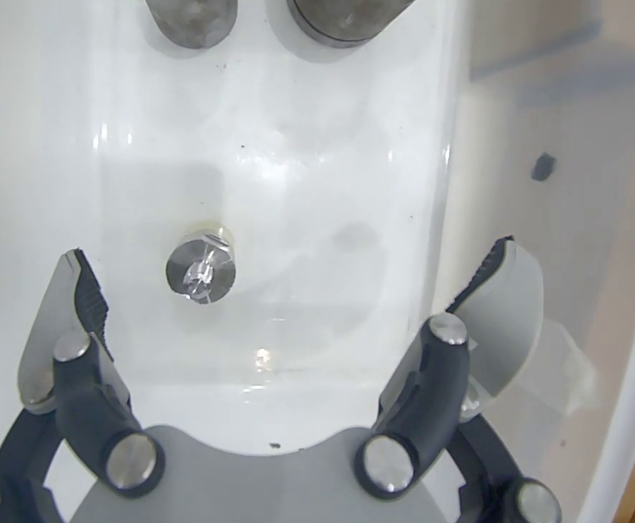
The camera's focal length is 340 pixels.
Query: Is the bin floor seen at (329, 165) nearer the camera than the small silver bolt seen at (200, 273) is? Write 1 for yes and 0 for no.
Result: 0
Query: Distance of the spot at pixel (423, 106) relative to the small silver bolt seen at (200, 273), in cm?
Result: They're about 13.5 cm apart.
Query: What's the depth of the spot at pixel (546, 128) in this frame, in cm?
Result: 12.8 cm from the camera.
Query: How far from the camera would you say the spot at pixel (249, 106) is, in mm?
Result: The depth is 150 mm.
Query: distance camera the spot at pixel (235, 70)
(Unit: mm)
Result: Looks like 144 mm.
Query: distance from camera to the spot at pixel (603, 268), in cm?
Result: It's roughly 11.1 cm from the lens.
